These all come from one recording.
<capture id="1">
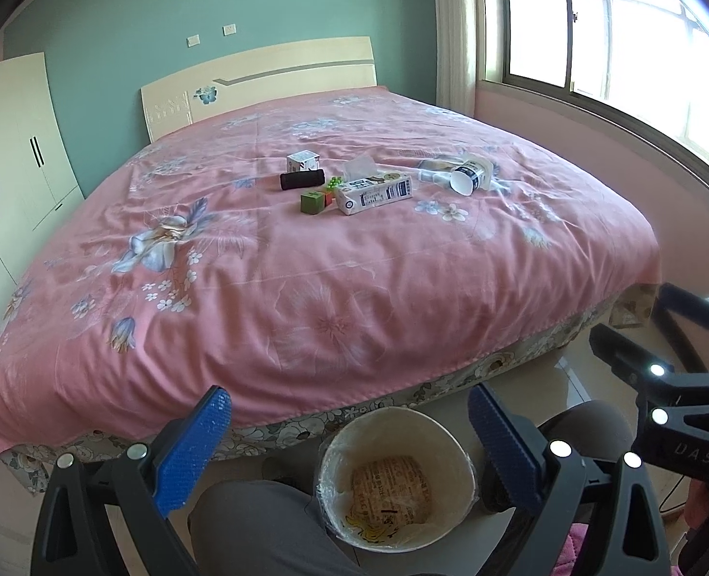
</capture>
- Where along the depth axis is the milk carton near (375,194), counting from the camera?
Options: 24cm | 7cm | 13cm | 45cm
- 45cm
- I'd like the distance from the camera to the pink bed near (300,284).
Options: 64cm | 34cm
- 34cm
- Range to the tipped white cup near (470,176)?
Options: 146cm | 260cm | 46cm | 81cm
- 46cm
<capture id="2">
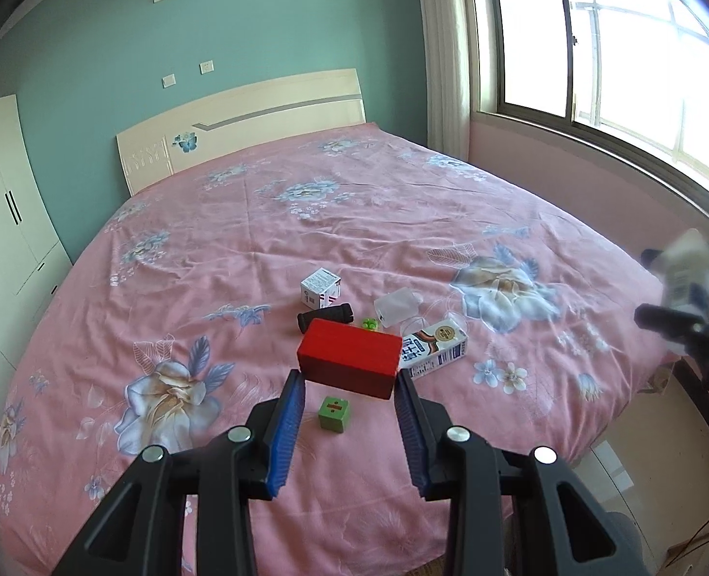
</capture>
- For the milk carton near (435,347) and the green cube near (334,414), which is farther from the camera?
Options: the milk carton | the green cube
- the milk carton
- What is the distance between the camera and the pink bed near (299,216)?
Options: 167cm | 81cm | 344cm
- 81cm
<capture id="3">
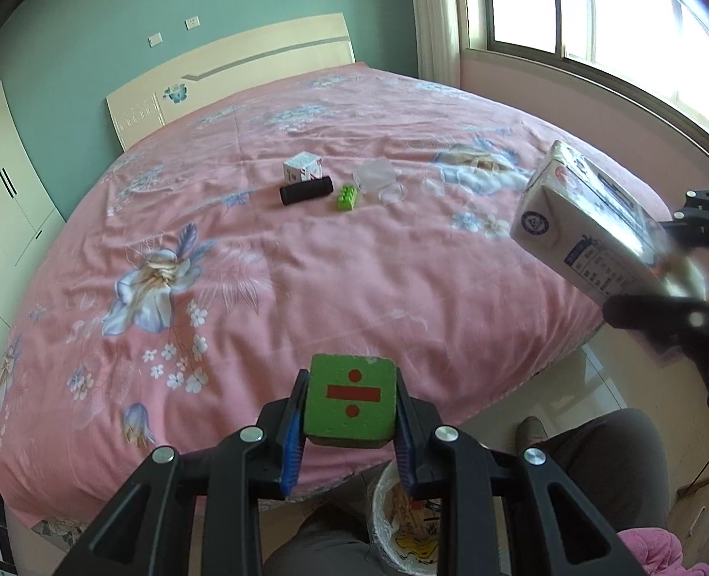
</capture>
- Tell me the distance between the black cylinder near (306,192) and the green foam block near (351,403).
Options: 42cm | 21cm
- 42cm
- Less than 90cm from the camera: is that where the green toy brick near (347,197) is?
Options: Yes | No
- Yes
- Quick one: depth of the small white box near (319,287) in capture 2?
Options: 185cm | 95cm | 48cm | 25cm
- 48cm
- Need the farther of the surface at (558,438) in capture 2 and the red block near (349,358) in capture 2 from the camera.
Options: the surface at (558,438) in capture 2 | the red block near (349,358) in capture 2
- the surface at (558,438) in capture 2
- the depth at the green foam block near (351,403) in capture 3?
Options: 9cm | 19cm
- 9cm
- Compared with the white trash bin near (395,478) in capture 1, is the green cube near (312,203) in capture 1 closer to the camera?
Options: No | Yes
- Yes
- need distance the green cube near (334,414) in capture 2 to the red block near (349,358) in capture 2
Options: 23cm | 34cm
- 23cm
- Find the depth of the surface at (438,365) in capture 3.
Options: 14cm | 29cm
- 29cm
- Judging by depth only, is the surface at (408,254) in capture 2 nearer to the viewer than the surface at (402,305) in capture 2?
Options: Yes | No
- No
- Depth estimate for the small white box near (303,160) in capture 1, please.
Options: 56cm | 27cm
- 56cm
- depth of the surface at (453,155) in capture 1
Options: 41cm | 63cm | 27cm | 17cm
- 63cm
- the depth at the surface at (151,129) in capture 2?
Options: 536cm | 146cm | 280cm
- 146cm
